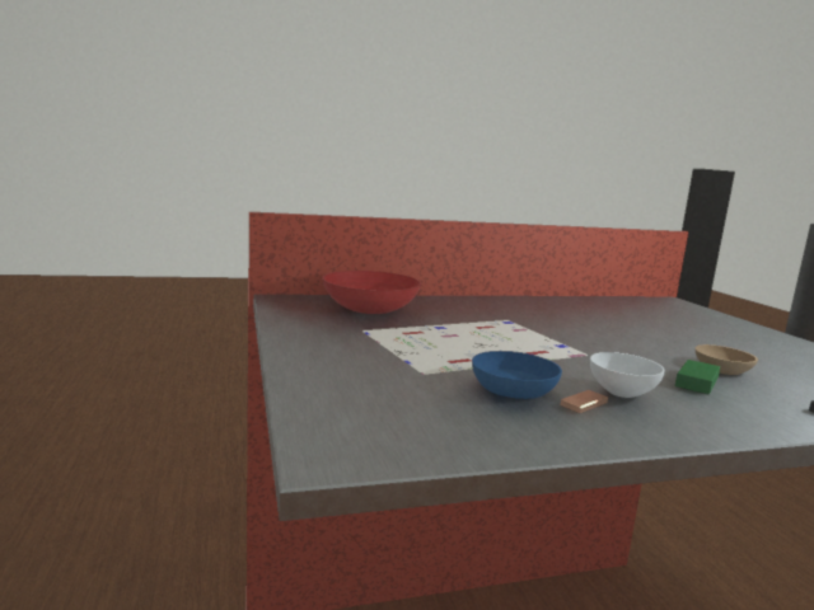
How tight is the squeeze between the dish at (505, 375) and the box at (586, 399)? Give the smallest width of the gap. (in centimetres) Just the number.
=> 2
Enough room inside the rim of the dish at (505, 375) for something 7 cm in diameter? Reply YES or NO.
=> YES
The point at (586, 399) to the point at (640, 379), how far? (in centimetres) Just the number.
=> 7
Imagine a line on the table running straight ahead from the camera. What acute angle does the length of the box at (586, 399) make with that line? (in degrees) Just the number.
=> 49
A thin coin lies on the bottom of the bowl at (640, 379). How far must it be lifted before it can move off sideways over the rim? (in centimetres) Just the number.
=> 4
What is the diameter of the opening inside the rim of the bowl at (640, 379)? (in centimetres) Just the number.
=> 9
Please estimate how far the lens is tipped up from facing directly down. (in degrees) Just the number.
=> 77
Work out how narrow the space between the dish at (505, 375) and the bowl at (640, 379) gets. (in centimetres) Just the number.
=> 4
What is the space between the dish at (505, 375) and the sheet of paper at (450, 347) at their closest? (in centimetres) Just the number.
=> 2
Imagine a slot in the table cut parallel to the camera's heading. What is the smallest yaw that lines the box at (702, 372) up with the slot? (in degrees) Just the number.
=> 34
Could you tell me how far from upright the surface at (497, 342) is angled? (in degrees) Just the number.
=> 90
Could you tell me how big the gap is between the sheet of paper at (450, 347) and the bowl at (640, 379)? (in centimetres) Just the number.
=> 10
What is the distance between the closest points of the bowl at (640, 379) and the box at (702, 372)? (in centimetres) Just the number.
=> 5
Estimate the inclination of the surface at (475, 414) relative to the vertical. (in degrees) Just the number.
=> 90
